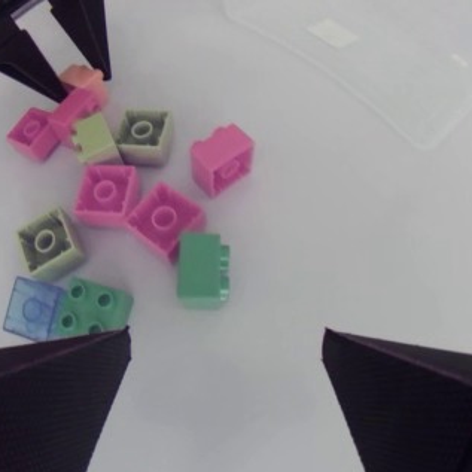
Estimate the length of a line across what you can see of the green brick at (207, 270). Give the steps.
Physical size ≈ 2.4 cm
Edges: (177, 270), (228, 270)
Size in pixels = 228 − 177 = 51 px
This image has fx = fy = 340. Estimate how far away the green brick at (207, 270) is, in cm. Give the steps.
Depth = focal length × physical size / size in pixels = 340 × 2.4 / 51 = 16.0 cm
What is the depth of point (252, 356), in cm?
17.0
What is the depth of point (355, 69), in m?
0.247
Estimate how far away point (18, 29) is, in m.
0.139
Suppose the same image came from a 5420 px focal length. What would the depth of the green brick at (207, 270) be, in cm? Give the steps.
Depth = focal length × physical size / size in pixels = 5420 × 2.4 / 51 = 255.1 cm
